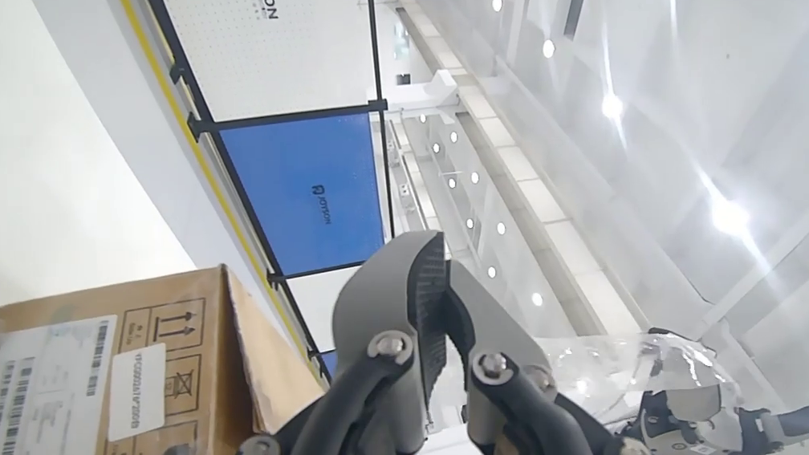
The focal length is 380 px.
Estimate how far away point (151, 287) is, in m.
0.235
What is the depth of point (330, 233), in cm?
309.0
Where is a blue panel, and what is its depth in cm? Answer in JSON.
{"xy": [301, 194], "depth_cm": 276.4}
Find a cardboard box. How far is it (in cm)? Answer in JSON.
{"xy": [78, 450], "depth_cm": 18.5}
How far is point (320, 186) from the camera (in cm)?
274.6
